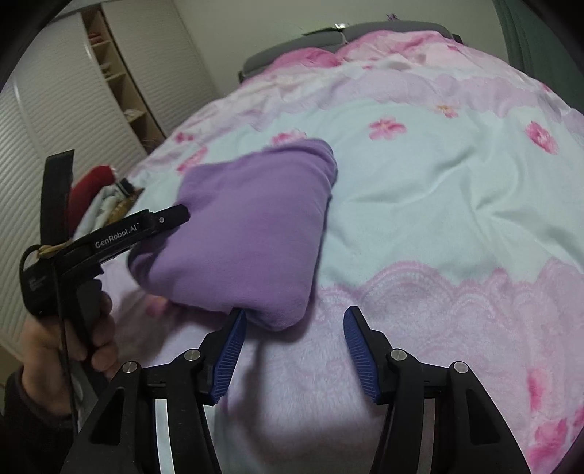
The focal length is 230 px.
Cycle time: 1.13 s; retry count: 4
1. Depth comparison between the garment at (x=248, y=233) and pixel (x=386, y=131): which is farther?
pixel (x=386, y=131)
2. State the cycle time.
The cycle time is 1.13 s.
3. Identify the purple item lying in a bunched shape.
It looks like a folded or bunched-up piece of purple fabric, possibly a garment.
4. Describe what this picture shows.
A bunched purple cloth item rests on a bed with pale, pink-patterned bedding, with black gripper fingers in the foreground and a hand holding a black device at the left.
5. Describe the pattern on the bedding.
Pink floral-like patches on a pale background
6. How far does pixel (x=287, y=346) lie from the point of view of this shot? Measure in inches. Leave out the unit.
5.2
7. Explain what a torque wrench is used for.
A torque wrench is used to tighten a bolt or nut to a specific torque.
